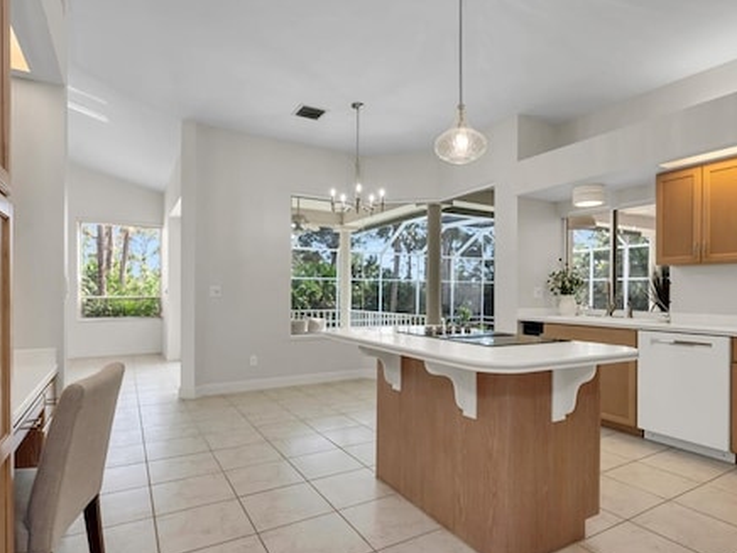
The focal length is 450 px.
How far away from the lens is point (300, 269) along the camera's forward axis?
5.80m

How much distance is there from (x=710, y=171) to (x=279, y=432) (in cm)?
386

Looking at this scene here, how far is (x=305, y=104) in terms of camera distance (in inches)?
177

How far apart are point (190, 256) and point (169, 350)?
10.7 ft

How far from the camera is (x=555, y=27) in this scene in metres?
3.15

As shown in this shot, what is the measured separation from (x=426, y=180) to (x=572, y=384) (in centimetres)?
421

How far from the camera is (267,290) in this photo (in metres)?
5.34

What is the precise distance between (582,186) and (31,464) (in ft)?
14.4

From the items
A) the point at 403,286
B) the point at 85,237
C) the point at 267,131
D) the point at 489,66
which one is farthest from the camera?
the point at 85,237

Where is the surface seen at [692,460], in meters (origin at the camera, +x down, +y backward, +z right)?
(1.26, -2.94, 2.22)

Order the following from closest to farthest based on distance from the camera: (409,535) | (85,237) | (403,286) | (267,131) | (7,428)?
(7,428)
(409,535)
(267,131)
(403,286)
(85,237)

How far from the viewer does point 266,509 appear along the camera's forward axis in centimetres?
238

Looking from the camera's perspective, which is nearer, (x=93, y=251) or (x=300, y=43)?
(x=300, y=43)

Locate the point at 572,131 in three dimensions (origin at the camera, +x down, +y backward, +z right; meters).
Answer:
(-1.50, -4.69, 2.12)

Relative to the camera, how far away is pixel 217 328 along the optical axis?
5.02 meters

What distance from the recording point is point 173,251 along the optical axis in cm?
763

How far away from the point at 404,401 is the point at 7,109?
2052 mm

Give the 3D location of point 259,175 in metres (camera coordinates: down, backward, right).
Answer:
(-1.16, -5.34, -1.24)

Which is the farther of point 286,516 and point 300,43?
point 300,43

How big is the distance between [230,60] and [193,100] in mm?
934

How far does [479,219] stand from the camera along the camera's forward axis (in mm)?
6634

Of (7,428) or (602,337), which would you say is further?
(602,337)

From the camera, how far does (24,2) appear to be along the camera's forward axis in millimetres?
2011
